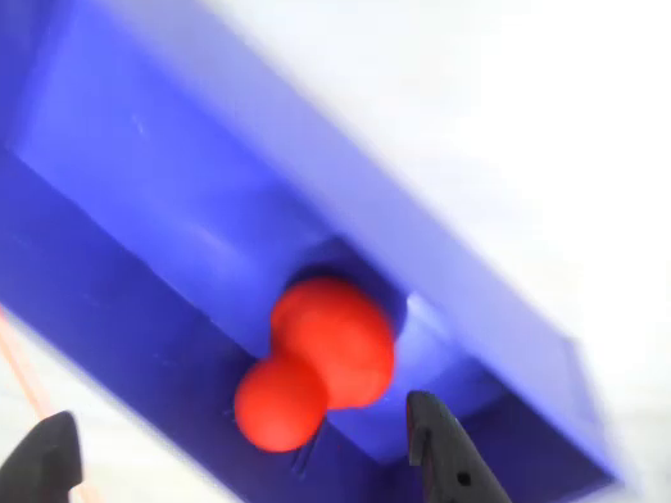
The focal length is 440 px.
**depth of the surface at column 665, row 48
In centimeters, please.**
15cm

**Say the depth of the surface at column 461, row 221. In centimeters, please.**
18cm

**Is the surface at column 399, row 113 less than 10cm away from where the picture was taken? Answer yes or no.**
No

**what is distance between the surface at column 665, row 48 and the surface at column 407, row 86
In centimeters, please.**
8cm

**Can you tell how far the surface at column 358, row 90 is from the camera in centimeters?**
18cm

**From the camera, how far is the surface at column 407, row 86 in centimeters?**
17cm

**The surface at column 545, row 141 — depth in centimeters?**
17cm

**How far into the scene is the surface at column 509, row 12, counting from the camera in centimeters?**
16cm

